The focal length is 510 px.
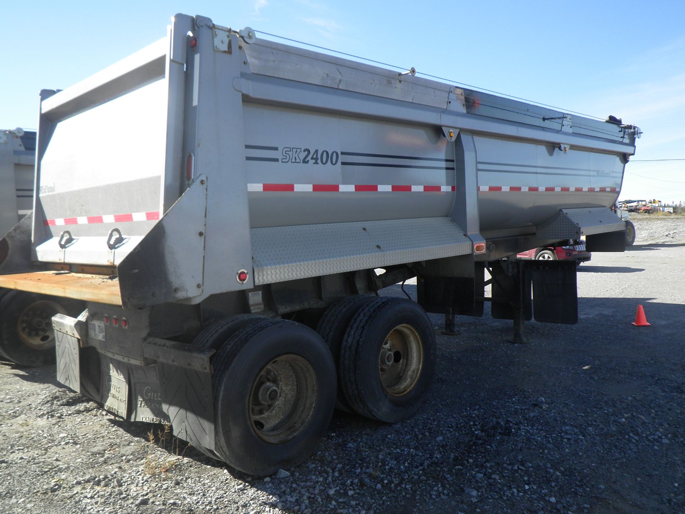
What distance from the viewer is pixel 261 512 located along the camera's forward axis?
300 centimetres

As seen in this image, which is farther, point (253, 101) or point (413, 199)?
point (413, 199)

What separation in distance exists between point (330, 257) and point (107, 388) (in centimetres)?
197

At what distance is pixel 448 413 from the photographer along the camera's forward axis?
177 inches

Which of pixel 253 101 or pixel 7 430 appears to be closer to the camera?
pixel 253 101

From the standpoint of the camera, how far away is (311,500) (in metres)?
3.12

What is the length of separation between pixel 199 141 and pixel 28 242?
288 cm

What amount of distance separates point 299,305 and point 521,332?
4.12 meters

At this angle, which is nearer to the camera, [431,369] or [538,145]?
[431,369]

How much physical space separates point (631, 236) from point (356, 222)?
21684mm

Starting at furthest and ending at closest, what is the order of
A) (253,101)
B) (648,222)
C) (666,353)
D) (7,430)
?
(648,222) > (666,353) > (7,430) > (253,101)

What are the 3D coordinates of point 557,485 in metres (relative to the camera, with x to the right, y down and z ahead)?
(1.37, 1.46, 3.28)

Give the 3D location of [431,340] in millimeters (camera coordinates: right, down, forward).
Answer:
(813, 767, 4723)

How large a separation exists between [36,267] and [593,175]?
7.43 m

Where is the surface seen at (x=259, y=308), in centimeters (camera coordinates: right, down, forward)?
(-62, 38, 382)

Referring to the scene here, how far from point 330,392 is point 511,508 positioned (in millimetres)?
1357

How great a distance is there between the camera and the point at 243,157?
3.39m

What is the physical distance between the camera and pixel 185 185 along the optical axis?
3.22m

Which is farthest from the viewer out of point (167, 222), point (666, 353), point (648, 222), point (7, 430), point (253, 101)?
point (648, 222)

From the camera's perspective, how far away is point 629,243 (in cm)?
2186

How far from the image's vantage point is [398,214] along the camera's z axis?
15.6 feet

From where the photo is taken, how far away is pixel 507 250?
6648mm

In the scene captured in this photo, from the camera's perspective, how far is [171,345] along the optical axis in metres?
3.20
